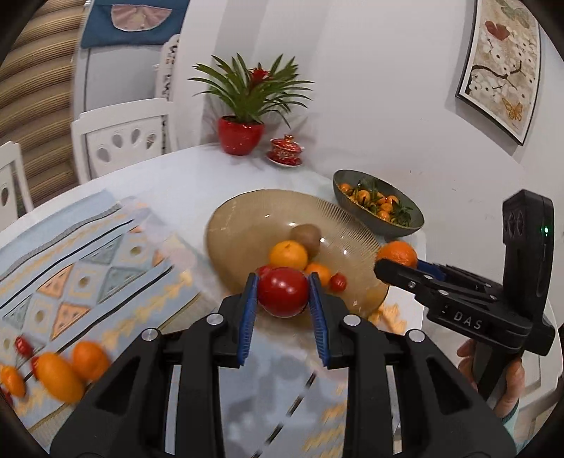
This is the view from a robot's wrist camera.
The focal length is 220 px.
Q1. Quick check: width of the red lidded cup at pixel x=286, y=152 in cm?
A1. About 9.6 centimeters across.

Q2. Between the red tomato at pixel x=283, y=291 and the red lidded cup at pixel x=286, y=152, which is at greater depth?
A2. Looks like the red lidded cup.

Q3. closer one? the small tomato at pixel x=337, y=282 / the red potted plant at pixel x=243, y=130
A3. Should be the small tomato.

